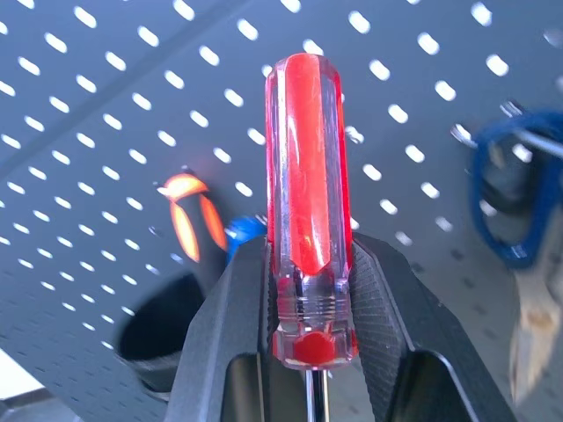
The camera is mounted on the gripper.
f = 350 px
(1) How far does the camera sit from the surface at (446, 163)? Reply in plain English.
Solution: The surface at (446, 163) appears at a camera distance of 16.9 centimetres.
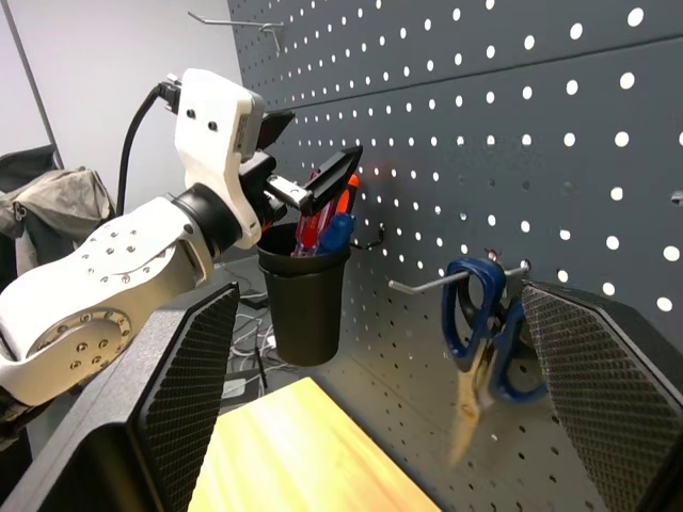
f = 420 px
(2) How far does the camera sit from the surface at (324, 475)? Reply in plain English.
Solution: The surface at (324, 475) appears at a camera distance of 46.0 centimetres.
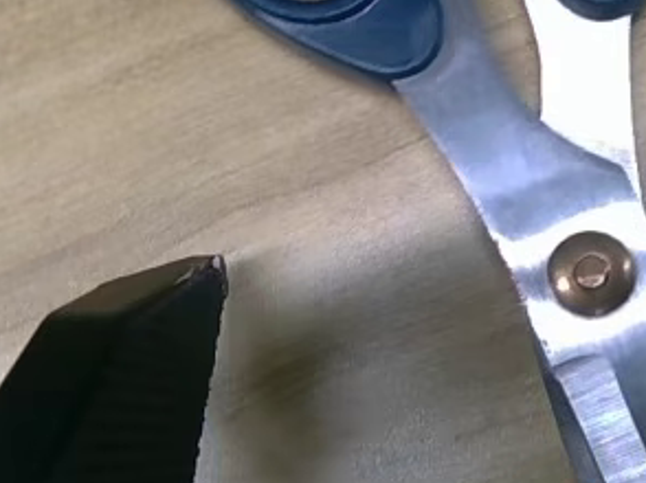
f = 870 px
(3) How far does the camera sit from the surface at (506, 345)? Reply in plain English.
Solution: The surface at (506, 345) appears at a camera distance of 10.5 centimetres.
